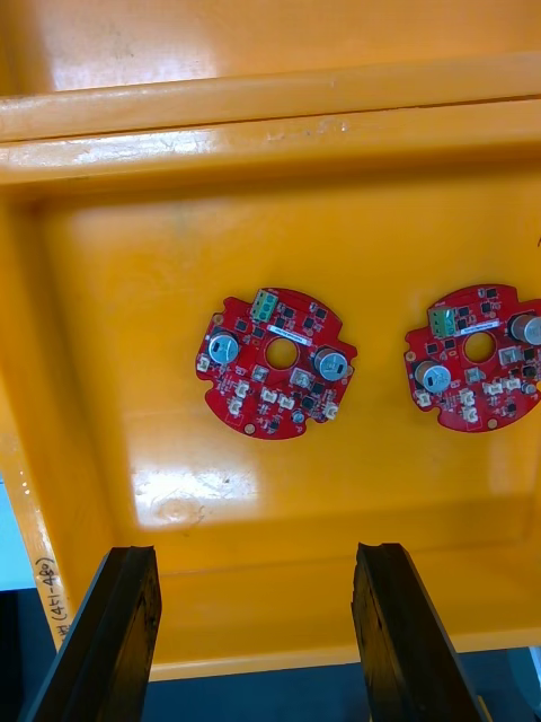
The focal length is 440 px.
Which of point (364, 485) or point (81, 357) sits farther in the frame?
point (364, 485)

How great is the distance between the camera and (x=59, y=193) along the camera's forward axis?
0.706 feet

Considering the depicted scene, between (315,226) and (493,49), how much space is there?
12.3 centimetres

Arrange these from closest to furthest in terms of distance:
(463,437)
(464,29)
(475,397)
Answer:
1. (464,29)
2. (475,397)
3. (463,437)

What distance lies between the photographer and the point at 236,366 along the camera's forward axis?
261 millimetres

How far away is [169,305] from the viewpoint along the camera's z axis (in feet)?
0.851

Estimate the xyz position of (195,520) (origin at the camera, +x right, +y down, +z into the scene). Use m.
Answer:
(-0.045, 0.120, 0.312)

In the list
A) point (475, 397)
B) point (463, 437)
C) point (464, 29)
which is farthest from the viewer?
point (463, 437)

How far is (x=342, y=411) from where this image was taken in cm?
28.6

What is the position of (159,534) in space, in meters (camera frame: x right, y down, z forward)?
(-0.072, 0.132, 0.316)

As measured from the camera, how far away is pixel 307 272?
0.838ft

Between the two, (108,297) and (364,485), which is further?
(364,485)

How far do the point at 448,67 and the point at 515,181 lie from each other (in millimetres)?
105

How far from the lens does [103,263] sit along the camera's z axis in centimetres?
25.0

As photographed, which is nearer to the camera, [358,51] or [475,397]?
[358,51]

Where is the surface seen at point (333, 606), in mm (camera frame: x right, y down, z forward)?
(50, 174, 298)

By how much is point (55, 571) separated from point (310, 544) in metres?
0.170

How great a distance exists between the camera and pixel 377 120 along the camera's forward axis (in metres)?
0.172

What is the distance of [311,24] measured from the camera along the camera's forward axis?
0.215 m

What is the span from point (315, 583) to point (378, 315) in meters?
0.196

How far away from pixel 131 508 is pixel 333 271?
210mm

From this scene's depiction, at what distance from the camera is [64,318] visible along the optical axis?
0.853 ft

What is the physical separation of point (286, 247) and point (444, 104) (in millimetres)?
105
